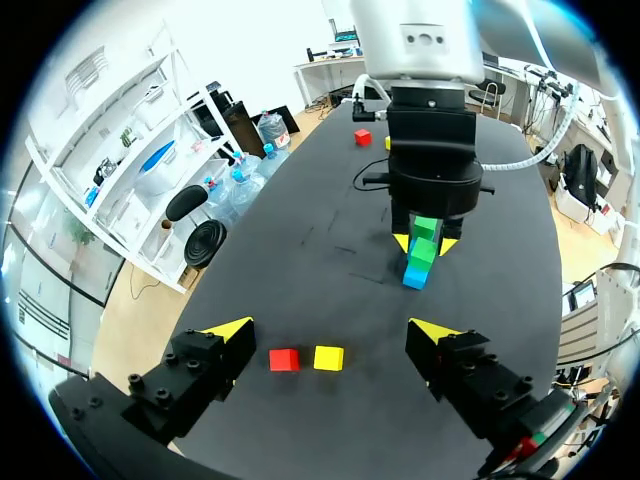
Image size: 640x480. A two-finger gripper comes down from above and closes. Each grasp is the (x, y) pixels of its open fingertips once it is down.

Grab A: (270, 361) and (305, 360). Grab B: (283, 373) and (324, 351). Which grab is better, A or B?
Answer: A

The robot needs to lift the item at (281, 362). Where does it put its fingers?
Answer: [[268, 375], [306, 341]]

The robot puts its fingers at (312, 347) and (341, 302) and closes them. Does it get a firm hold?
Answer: No

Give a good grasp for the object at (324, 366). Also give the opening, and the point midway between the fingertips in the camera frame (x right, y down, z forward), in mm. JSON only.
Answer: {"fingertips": [[312, 357], [351, 359]], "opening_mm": 53, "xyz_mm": [2, 150, 247]}

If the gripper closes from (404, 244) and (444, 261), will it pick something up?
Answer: Yes

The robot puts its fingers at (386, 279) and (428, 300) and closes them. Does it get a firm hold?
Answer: No

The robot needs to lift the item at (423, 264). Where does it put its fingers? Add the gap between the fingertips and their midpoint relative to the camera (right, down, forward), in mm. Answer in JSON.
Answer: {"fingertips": [[402, 259], [436, 272]], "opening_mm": 51, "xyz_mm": [121, 29, 265]}

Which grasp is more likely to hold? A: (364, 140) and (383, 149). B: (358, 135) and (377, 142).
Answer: B

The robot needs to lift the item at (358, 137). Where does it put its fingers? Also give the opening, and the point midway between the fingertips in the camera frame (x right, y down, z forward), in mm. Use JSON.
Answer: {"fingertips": [[353, 145], [373, 136]], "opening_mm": 66, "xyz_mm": [87, -267, 490]}

